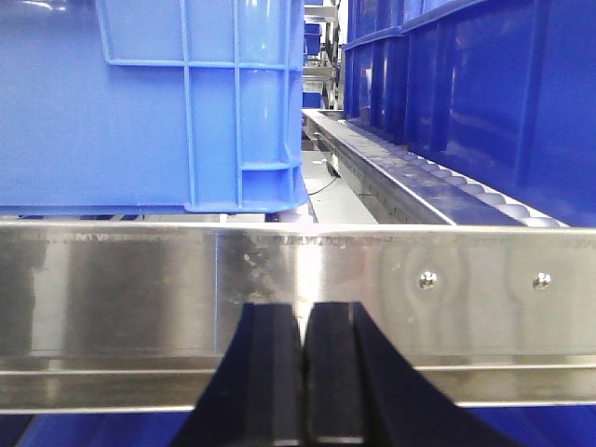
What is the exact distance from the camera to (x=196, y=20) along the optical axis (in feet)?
0.790

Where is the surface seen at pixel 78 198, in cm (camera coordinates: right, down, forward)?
(-12.1, -0.5, 25.9)

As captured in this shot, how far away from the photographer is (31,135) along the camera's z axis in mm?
253

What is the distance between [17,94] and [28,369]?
0.142 metres

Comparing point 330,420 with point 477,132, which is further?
point 477,132

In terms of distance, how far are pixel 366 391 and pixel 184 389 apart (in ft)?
0.590

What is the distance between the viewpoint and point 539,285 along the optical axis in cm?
23.1

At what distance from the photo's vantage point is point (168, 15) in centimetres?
23.9

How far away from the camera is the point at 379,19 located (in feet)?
2.502

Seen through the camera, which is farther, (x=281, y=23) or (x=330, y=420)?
(x=281, y=23)

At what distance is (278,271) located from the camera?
234 millimetres

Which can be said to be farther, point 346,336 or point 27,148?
point 27,148

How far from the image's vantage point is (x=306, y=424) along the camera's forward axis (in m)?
0.074

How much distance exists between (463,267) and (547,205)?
0.160 meters

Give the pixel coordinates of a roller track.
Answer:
[409,182]

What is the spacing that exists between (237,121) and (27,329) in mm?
147

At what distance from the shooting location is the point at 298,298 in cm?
23.3

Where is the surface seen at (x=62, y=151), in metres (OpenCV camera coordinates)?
(-0.129, -0.031, 0.256)
